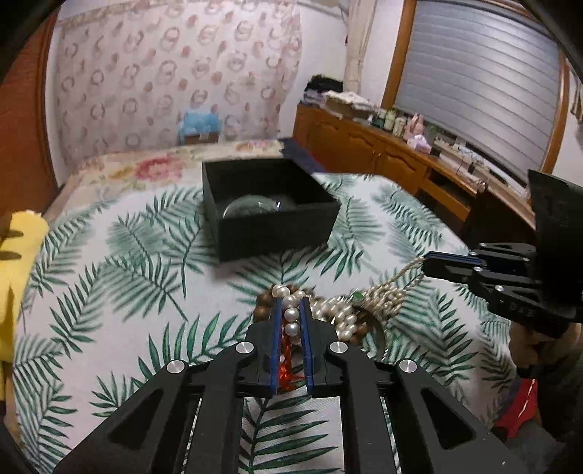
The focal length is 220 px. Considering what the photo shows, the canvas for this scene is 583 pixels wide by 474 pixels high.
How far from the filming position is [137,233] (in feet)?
0.71

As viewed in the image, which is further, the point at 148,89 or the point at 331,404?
the point at 148,89

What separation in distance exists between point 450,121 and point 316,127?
3.895 feet

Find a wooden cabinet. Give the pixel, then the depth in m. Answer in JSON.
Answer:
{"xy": [383, 160], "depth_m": 1.342}

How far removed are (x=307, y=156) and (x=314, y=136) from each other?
0.79m

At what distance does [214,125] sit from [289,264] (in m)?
1.92

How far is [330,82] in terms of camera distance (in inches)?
66.92

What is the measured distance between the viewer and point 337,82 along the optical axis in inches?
67.41

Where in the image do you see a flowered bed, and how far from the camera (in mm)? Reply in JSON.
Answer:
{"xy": [153, 168], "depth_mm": 921}

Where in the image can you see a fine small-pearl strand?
(388, 296)

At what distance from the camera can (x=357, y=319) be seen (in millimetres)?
177

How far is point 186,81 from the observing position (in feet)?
4.42

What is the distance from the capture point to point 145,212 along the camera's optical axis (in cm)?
24.6

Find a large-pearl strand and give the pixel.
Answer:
(292, 314)

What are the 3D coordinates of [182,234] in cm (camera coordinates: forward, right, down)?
(23.0, -12.1, -1.5)

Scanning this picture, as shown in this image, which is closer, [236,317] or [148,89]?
[236,317]

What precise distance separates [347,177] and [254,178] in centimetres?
21.4

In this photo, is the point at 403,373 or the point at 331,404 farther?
the point at 331,404

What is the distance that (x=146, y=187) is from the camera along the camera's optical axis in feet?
2.59

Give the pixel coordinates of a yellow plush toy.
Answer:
(18, 255)

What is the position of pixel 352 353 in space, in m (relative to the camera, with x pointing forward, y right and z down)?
(0.075, 0.023, 0.039)

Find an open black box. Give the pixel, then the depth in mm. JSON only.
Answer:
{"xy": [277, 233], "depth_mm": 216}

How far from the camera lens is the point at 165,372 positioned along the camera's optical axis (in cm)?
6.1
